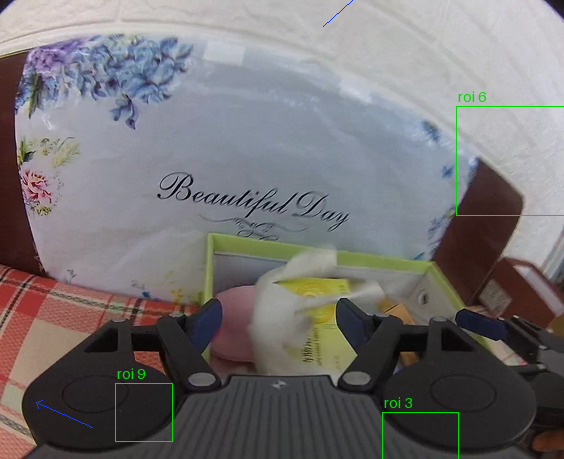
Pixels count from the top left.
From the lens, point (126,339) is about 3 in away.
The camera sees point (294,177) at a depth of 8 in.
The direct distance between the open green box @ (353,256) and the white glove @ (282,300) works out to 5 in.
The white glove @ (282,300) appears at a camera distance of 7 in.
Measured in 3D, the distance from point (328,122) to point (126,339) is 8 in.
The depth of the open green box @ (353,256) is 11 in.
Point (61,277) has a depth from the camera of 9 in.
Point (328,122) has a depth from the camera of 8 in.
